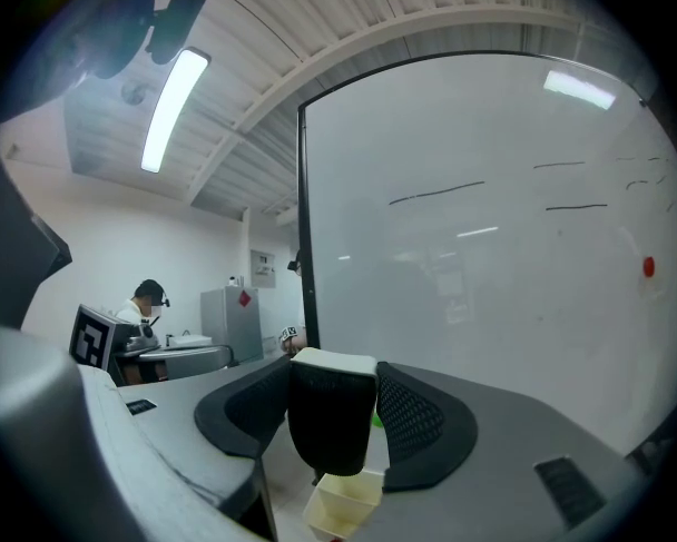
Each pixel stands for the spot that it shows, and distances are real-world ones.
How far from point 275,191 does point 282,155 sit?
0.842m

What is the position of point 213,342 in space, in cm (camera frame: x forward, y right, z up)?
(180.4, -164.2, -93.2)

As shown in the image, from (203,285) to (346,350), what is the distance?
2.876 meters

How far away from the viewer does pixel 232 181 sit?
7.184 feet

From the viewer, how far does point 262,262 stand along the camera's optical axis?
2983mm

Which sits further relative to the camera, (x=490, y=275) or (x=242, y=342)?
(x=242, y=342)

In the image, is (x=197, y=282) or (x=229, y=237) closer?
(x=197, y=282)

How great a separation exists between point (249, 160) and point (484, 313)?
8.968ft

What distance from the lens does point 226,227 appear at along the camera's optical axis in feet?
8.804

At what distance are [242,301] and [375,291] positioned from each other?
2295 millimetres

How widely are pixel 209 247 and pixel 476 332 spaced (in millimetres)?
3210

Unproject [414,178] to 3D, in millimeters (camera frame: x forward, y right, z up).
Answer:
(209, 107, 129)

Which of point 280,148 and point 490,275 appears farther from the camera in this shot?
point 280,148

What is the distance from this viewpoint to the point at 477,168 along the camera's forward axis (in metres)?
0.171

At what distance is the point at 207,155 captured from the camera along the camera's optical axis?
1.593m

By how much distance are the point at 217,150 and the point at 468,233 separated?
236.1cm

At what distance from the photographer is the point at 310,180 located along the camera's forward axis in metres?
0.294

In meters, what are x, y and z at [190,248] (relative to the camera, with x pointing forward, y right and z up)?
(2.096, -2.273, 0.356)

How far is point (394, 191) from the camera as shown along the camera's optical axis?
0.720 feet

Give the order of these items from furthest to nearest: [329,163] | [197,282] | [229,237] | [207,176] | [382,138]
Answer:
[229,237]
[197,282]
[207,176]
[329,163]
[382,138]

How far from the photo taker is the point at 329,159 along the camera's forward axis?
0.918ft

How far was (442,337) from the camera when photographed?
17.2 centimetres

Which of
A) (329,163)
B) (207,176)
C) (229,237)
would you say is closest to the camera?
(329,163)
